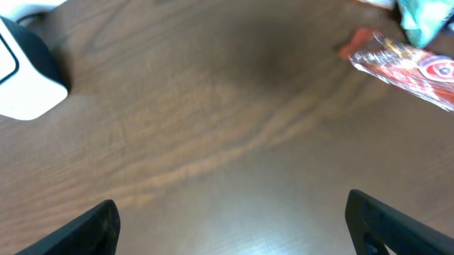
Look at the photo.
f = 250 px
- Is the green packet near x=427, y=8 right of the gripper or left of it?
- right
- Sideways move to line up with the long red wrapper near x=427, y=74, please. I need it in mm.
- right 195 millimeters
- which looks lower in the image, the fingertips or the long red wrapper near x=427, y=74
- the fingertips
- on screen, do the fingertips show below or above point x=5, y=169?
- below
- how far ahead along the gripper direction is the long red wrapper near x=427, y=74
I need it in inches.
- 6.5 inches
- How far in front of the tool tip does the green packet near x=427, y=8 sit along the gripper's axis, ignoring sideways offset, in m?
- 0.176 meters
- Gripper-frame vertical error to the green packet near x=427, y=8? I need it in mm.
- up 78 millimeters
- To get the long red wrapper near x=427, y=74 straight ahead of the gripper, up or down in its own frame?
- up
